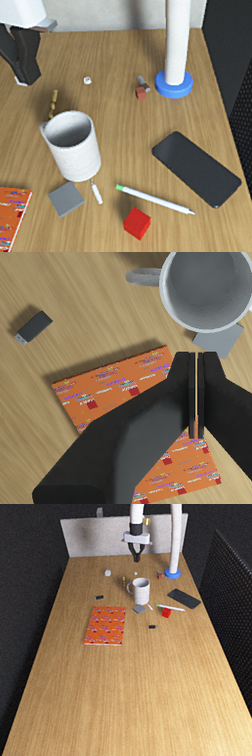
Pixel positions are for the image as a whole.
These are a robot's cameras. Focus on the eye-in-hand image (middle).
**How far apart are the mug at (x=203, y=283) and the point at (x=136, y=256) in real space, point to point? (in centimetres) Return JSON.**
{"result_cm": 8.3}

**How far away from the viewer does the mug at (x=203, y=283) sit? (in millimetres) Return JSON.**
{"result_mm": 316}

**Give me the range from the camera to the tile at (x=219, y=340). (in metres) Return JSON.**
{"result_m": 0.338}

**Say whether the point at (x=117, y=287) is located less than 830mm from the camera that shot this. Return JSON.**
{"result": true}

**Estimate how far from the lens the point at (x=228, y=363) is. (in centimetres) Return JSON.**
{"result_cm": 35.8}

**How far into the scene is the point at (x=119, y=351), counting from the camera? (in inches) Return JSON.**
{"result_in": 15.0}

